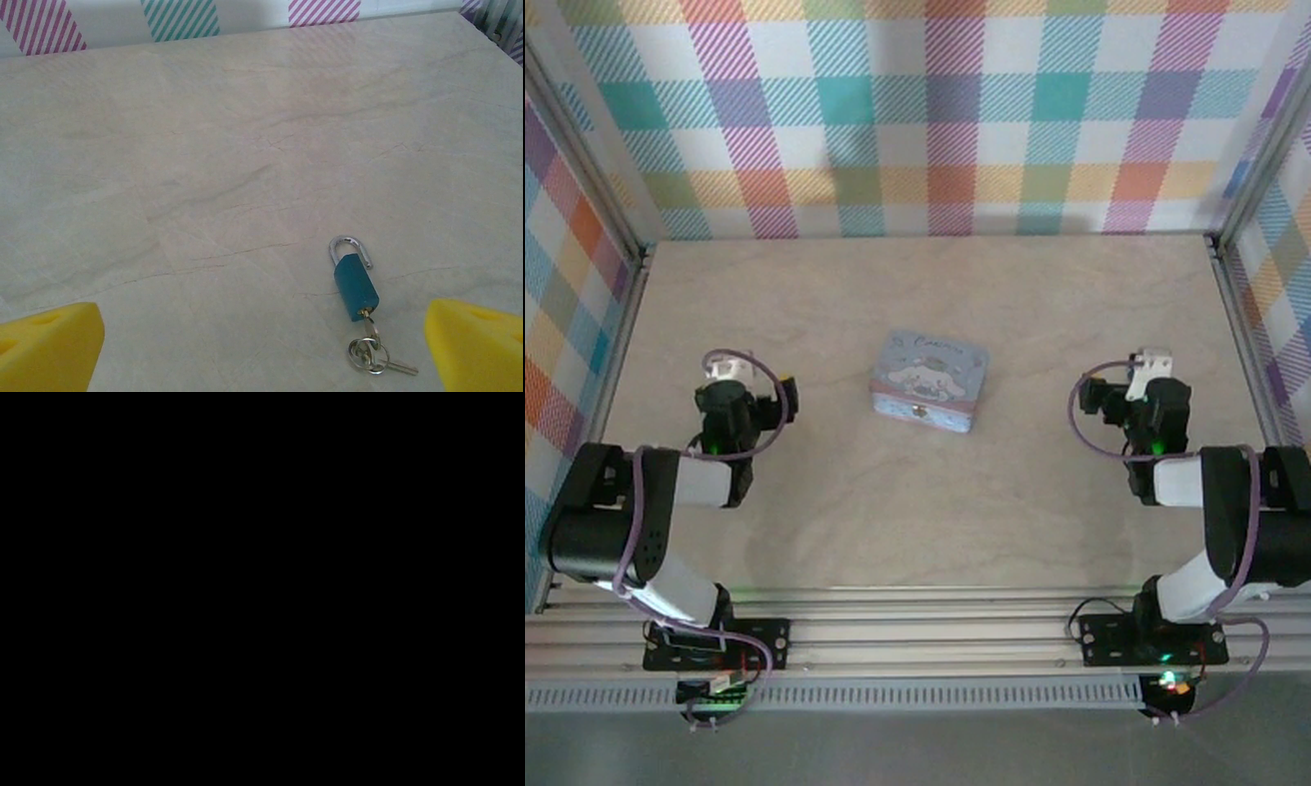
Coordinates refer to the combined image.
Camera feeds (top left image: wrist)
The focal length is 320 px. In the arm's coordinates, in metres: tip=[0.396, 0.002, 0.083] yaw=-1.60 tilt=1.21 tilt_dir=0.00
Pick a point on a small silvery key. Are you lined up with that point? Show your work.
Small silvery key: pixel (370, 322)
Going straight down, the gripper lands at: (274, 381)
Offset right in the picture ~ 0.044 m
Offset up in the picture ~ 0.020 m
Picture right, in the arm's axes = (cos(yaw), sin(yaw)) = (cos(-1.60), sin(-1.60)) = (-0.029, -1.000)
Picture up, in the arm's axes = (-sin(yaw), cos(yaw)) = (1.000, -0.029)
Move = offset right * picture right + offset up * picture up = 0.044 * (-0.029, -1.000) + 0.020 * (1.000, -0.029) = (0.019, -0.045) m
Target = tip + move = (0.396, 0.002) + (0.019, -0.045) = (0.415, -0.043) m
Distance to move = sqrt(0.019**2 + (-0.045)**2) = 0.049 m
Lined up (within 0.02 m)? 0.049 >= 0.02, so no
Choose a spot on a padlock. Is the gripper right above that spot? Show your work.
Padlock: pixel (355, 286)
Going straight down, the gripper lands at: (274, 381)
Offset right in the picture ~ 0.041 m
Offset up in the picture ~ 0.035 m
Picture right, in the arm's axes = (cos(yaw), sin(yaw)) = (cos(-1.60), sin(-1.60)) = (-0.029, -1.000)
Picture up, in the arm's axes = (-sin(yaw), cos(yaw)) = (1.000, -0.029)
Move = offset right * picture right + offset up * picture up = 0.041 * (-0.029, -1.000) + 0.035 * (1.000, -0.029) = (0.034, -0.042) m
Target = tip + move = (0.396, 0.002) + (0.034, -0.042) = (0.430, -0.040) m
Distance to move = sqrt(0.034**2 + (-0.042)**2) = 0.054 m
Lined up (within 0.02 m)? 0.054 >= 0.02, so no
